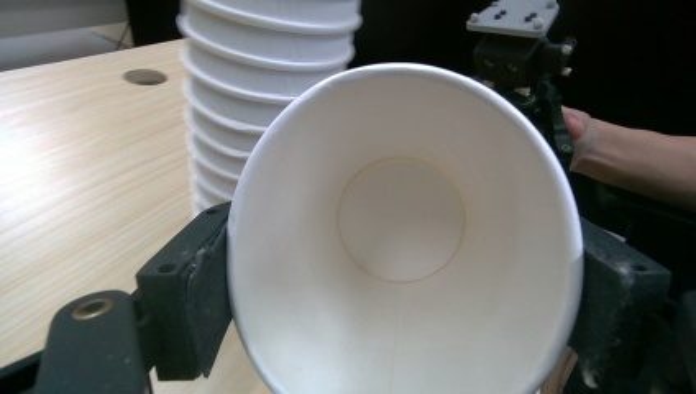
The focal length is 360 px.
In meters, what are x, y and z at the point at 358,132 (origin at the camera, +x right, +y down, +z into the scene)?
(0.003, -0.017, 0.091)

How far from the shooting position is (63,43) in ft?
4.434

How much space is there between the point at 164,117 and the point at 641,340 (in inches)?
17.00

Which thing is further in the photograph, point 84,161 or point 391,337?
point 84,161

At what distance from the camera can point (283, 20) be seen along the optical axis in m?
0.137

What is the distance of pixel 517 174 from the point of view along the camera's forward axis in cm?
8.0

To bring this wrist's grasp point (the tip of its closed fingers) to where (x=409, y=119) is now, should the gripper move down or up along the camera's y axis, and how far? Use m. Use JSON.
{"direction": "up", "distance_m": 0.027}

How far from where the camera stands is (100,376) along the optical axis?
49 millimetres

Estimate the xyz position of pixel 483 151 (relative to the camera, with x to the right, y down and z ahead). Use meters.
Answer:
(0.032, -0.011, 0.085)

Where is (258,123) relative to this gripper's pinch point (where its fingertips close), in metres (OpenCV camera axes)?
(-0.050, -0.040, 0.047)

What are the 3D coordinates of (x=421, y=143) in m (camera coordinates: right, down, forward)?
(0.019, -0.014, 0.095)

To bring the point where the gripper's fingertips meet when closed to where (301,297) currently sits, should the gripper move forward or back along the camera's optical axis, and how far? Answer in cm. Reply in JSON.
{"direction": "back", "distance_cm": 2.0}

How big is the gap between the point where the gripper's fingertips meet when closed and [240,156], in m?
0.086

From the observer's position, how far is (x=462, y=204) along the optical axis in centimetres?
10.3

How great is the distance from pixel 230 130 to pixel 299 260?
0.091 m

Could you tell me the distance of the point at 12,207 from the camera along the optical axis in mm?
259

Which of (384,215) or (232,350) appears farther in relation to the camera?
(232,350)

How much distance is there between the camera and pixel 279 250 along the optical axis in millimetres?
92

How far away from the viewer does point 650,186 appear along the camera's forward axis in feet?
1.187

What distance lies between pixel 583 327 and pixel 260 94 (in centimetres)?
13.6

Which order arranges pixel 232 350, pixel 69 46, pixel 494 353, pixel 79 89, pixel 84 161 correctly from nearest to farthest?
pixel 494 353 < pixel 232 350 < pixel 84 161 < pixel 79 89 < pixel 69 46

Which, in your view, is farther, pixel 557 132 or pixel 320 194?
pixel 557 132

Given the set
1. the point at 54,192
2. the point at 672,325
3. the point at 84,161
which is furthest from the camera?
the point at 84,161

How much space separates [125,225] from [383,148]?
0.252 meters

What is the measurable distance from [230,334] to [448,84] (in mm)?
210

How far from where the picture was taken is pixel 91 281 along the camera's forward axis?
23.1cm

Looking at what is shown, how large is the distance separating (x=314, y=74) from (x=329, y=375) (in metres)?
0.118
